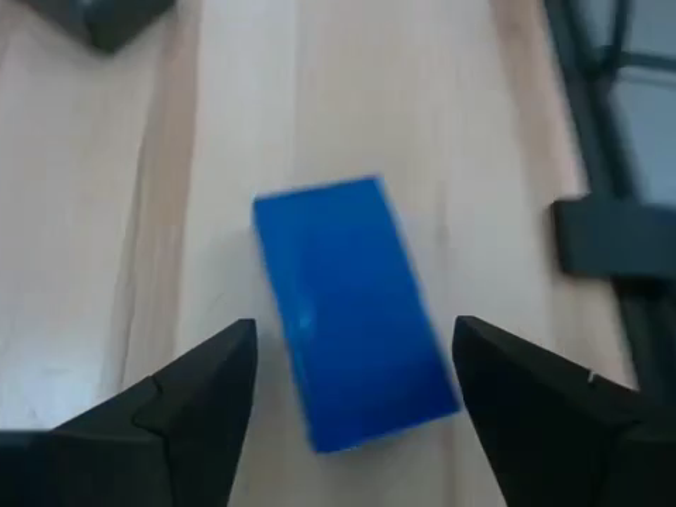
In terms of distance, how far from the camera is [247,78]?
0.513 feet

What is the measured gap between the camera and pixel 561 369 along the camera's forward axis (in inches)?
3.04

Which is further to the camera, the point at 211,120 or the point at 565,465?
the point at 211,120

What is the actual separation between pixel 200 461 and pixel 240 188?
0.09m

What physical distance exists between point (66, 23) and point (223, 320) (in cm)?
10.7

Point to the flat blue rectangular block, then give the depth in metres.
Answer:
(352, 310), 0.111 metres

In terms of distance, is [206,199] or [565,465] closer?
[565,465]

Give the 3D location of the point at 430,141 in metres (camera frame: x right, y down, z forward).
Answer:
(0.032, -0.040, 0.163)

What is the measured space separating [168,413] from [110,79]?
12.7cm

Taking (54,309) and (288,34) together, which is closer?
(54,309)

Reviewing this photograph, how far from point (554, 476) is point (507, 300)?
0.08 meters

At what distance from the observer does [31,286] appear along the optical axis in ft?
0.39

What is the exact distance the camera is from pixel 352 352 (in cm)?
10.7

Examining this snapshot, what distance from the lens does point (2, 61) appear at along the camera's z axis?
140 millimetres

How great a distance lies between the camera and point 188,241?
0.13 metres

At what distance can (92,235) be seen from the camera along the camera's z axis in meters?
0.13

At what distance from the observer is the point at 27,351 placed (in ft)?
0.37

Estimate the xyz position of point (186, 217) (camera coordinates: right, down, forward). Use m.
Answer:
(-0.045, -0.011, 0.135)
